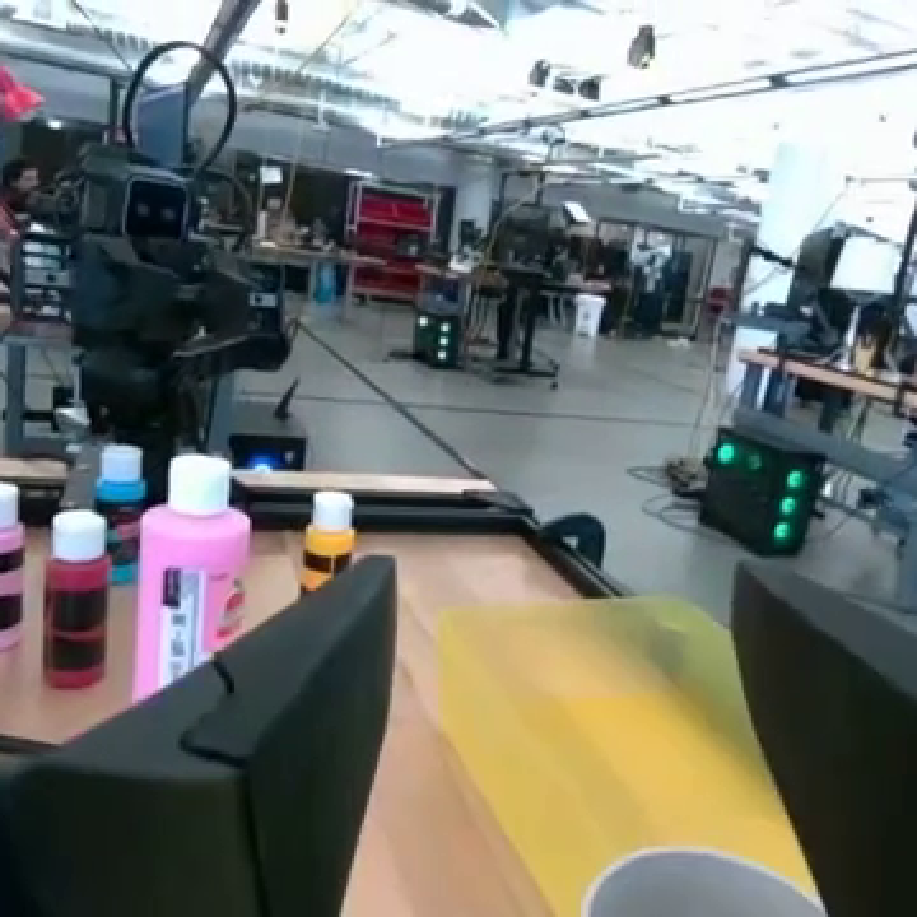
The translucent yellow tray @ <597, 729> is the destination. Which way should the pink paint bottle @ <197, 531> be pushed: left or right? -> right
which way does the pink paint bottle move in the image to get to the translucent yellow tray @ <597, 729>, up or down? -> down
